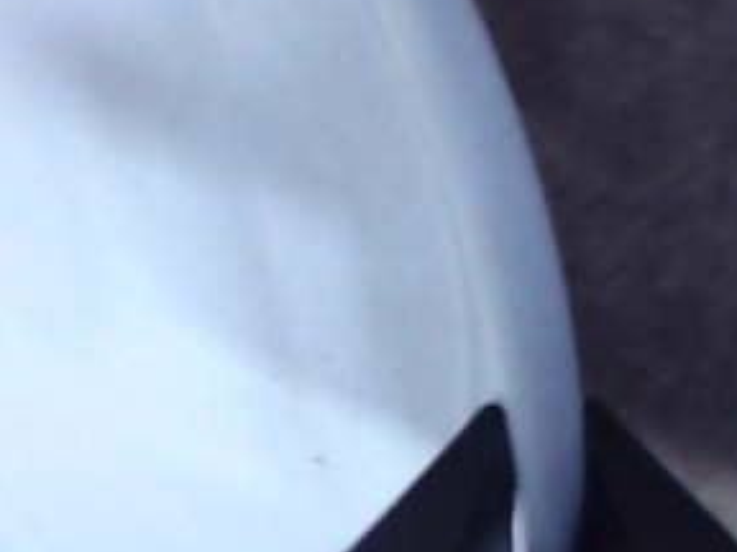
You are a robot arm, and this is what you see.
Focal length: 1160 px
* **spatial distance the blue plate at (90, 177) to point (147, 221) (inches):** 0.4
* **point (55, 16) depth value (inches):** 6.4
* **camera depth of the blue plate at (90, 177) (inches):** 6.9
